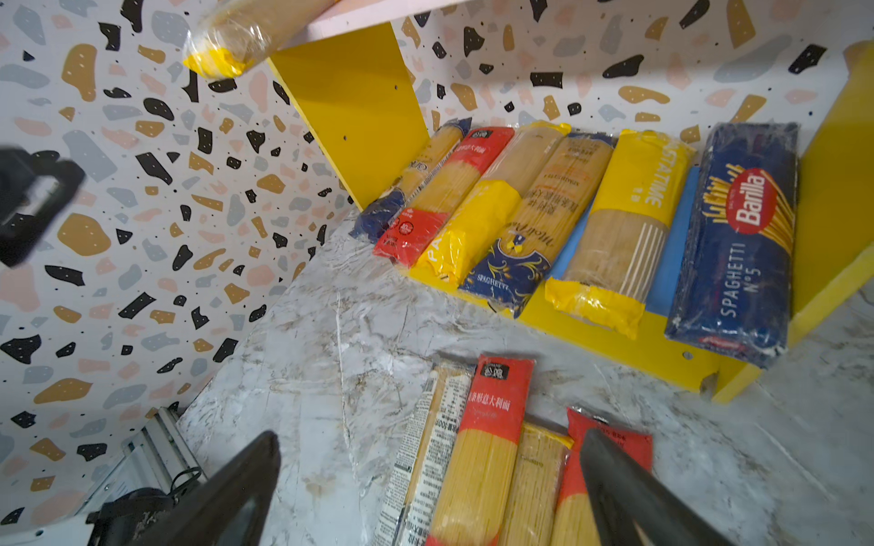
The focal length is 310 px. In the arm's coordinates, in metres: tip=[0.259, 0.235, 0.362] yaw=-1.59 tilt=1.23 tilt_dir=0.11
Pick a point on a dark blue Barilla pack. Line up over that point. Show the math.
Dark blue Barilla pack: pixel (742, 237)
Spot straight below the gripper: (529, 530)
Gap right in the picture: about 0.230 m
Gap up in the picture: about 0.164 m
Picture right, in the arm's axes = (cos(yaw), sin(yaw)) = (cos(-1.59), sin(-1.59)) = (-0.019, -1.000)
Picture up, in the arm's axes = (-sin(yaw), cos(yaw)) = (1.000, -0.019)
Move = gap right * picture right + gap up * picture up = 0.230 * (-0.019, -1.000) + 0.164 * (1.000, -0.019) = (0.160, -0.233) m
Target = tip + move = (0.259, 0.235) + (0.160, -0.233) = (0.419, 0.002) m
Length of the move = sqrt(0.160^2 + (-0.233)^2) = 0.283 m
Lined up already (within 0.02 m)? 0.283 >= 0.02, so no
